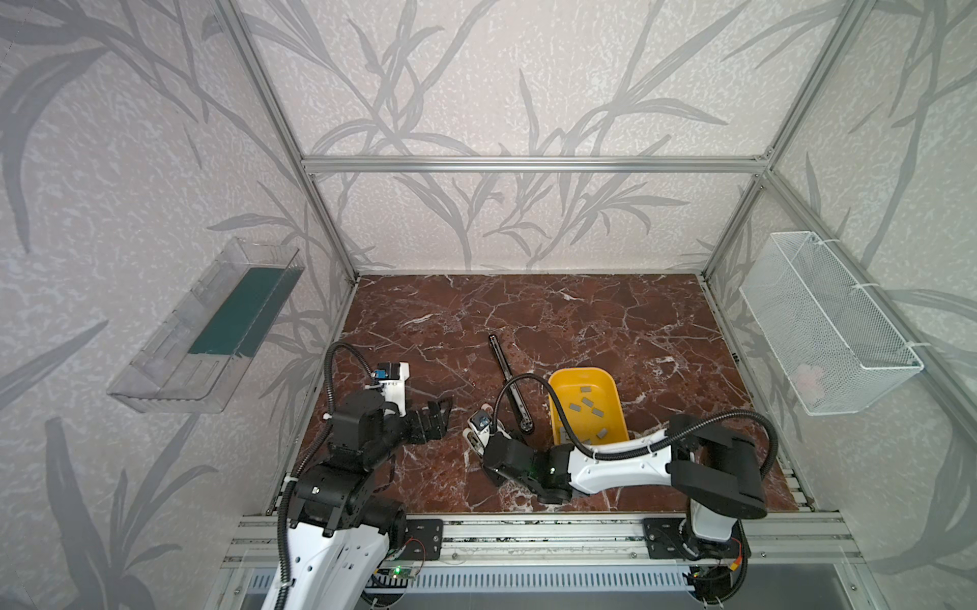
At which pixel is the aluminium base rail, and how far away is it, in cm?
(423, 536), 74.7 cm
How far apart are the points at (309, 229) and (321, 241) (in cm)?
6.6
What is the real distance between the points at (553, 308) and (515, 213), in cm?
30.9
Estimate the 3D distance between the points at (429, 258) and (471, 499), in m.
0.742
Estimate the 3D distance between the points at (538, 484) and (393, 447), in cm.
24.4
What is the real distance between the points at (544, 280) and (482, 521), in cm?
70.9
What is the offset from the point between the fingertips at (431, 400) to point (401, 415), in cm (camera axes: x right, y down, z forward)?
-2.8, -0.1, -10.1
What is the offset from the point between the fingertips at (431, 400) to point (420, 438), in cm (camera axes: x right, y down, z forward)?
0.3, 3.9, -10.1
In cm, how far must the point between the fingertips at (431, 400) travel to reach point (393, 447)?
14.7
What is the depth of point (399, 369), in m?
0.643
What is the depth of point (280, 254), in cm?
88.7
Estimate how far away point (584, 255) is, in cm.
123.6
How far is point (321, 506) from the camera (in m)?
0.469
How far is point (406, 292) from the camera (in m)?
1.193
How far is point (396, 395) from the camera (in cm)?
63.6
